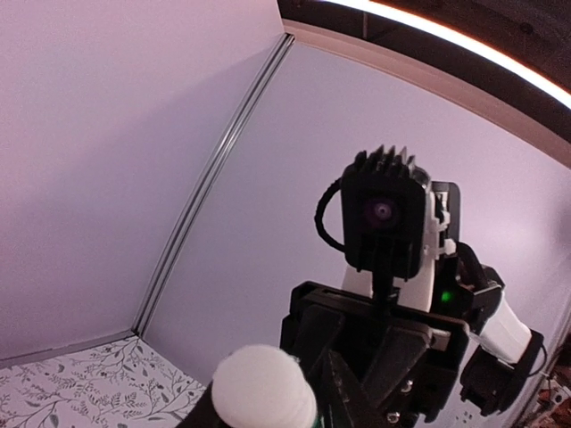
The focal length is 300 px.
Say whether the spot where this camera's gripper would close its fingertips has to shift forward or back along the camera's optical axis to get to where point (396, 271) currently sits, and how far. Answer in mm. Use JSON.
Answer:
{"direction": "forward", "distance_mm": 33}

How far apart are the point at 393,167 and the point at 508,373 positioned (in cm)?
41.5

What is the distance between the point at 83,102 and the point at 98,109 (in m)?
0.033

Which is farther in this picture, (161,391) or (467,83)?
(467,83)

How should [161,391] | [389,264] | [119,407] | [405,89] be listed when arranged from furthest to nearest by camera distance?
[405,89] → [161,391] → [119,407] → [389,264]

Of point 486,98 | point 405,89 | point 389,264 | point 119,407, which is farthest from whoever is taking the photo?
point 486,98

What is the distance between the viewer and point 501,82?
201.2 cm

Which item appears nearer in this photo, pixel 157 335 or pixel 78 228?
pixel 78 228

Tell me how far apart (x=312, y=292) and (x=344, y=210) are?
0.060 m

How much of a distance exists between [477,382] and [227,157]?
28.89 inches

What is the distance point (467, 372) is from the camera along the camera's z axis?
0.350 meters

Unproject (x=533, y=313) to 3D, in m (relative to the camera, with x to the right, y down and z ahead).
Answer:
(0.631, 0.260, 0.555)

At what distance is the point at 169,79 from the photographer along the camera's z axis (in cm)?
50.4

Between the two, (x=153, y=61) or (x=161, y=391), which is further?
(x=161, y=391)

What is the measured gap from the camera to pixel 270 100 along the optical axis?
78.6 centimetres

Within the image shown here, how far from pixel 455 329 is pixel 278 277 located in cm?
59.5

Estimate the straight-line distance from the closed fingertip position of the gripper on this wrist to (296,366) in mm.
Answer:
46

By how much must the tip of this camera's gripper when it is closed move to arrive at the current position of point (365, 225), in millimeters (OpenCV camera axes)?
(34, -46, 30)

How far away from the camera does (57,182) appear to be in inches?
14.75

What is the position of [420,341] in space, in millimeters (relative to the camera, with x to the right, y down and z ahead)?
(60, 57, 115)

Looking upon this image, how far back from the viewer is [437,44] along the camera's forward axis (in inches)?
84.14

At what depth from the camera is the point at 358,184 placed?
115 millimetres

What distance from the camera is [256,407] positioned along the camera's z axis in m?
0.045

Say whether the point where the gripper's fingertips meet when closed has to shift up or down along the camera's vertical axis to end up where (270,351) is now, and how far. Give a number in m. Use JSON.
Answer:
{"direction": "up", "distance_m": 0.025}

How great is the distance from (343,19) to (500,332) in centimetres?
287.6

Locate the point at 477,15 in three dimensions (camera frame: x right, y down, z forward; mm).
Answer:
(1584, -1586, 1776)

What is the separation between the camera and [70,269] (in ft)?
1.511
